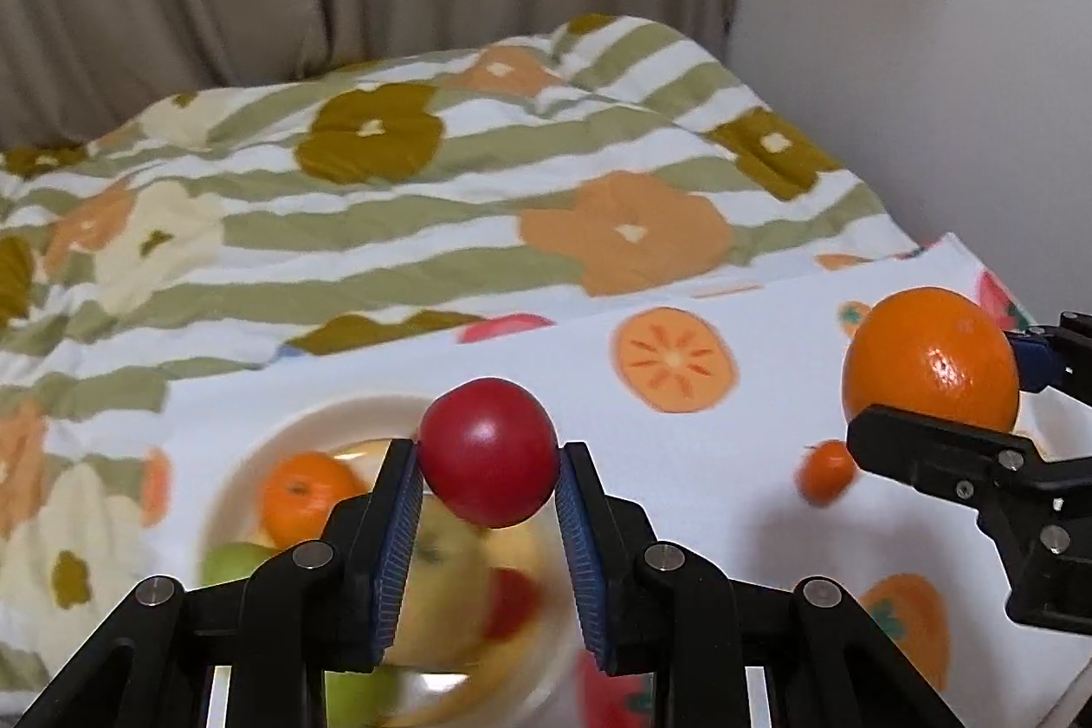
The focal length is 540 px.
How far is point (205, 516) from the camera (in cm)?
23.8
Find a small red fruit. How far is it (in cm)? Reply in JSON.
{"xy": [490, 452], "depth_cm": 10.7}
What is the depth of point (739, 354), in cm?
33.3
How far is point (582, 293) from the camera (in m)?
0.615
